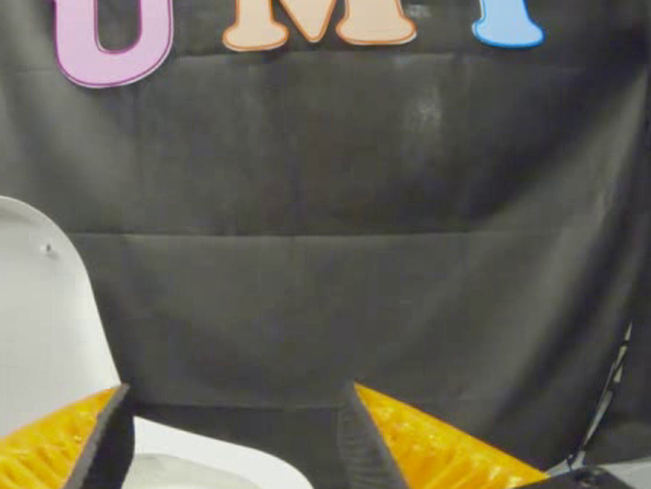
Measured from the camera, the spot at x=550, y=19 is 76.1 centimetres away.
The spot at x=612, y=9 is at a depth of 76.9 centimetres.
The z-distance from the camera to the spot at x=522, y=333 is 86.6 centimetres.
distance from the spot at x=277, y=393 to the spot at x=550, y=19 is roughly 99.0 centimetres
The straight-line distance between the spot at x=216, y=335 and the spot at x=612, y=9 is 113.8 centimetres.
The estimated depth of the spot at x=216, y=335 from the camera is 85.3 centimetres.
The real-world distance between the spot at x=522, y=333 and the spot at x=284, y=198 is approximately 54.8 centimetres.
